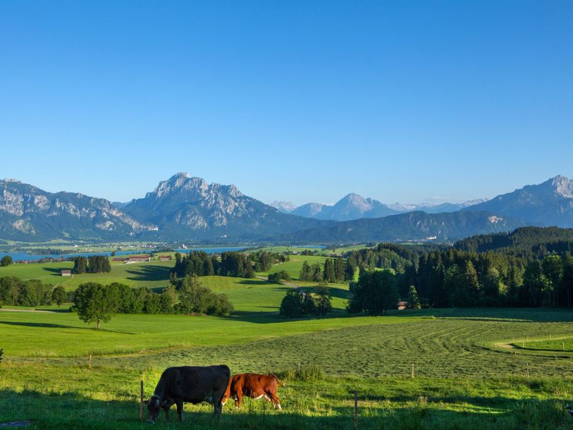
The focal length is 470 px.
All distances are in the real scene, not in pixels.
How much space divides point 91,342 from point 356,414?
5599cm

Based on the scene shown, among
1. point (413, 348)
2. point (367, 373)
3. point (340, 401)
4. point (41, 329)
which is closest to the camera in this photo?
point (340, 401)

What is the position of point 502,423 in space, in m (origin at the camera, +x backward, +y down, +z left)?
(-18.36, 8.02, -8.30)

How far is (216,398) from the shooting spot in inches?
725

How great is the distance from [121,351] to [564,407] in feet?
154

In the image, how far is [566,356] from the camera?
163 feet

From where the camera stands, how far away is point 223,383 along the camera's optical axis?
18631mm

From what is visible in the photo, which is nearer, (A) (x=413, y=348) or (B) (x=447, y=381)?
(B) (x=447, y=381)

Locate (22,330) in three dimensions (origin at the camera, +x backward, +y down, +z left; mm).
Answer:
(-72084, 17837, 40514)

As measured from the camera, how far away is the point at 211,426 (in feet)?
54.1

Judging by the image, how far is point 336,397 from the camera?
2587cm

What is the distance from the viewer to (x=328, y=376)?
113ft

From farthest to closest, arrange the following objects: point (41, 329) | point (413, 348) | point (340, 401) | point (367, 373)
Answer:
point (41, 329)
point (413, 348)
point (367, 373)
point (340, 401)

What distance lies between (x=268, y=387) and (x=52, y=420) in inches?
368

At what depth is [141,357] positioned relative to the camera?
50.1 m

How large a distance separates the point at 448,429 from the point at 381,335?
184ft

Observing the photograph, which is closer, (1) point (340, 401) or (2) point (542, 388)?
(1) point (340, 401)

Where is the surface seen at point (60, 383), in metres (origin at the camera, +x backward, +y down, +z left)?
(-29.80, 10.72, 14.31)

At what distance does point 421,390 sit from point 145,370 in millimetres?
20803

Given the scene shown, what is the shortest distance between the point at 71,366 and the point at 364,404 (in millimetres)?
27759

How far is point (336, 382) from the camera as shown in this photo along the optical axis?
32.5m

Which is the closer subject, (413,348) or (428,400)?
(428,400)

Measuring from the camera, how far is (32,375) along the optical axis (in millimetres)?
33390
